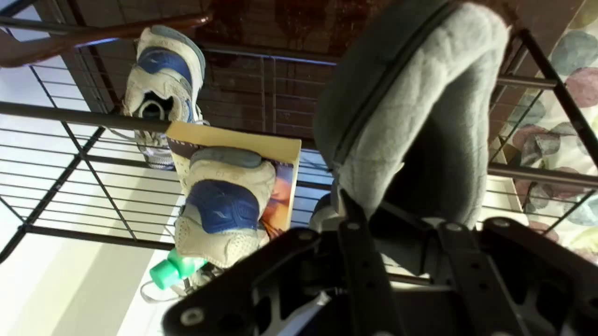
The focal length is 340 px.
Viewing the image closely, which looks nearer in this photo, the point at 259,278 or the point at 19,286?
the point at 259,278

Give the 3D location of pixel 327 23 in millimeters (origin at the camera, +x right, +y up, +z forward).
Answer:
(45, 254, 591)

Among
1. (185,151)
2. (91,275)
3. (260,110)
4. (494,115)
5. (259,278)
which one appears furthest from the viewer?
(91,275)

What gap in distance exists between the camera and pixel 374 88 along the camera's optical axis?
0.126 meters

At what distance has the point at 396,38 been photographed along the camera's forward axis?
12.3 centimetres

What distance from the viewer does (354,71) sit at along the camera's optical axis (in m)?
0.134

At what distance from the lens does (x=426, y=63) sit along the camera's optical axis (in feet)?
0.386

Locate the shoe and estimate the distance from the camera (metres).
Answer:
[420,107], 0.124 metres

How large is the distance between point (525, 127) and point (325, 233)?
1.337 metres

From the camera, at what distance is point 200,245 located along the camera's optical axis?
0.935ft

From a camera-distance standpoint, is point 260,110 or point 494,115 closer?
point 494,115

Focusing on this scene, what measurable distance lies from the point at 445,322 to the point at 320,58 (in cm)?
45.7

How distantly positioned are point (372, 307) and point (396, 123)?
0.230 ft

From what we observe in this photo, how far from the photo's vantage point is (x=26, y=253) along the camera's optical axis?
1043mm

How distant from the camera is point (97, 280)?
1313 mm

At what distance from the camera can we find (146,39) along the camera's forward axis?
17.58 inches

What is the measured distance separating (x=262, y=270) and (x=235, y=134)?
25.5 centimetres

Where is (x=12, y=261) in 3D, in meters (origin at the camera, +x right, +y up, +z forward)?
(-0.839, -0.266, 0.997)
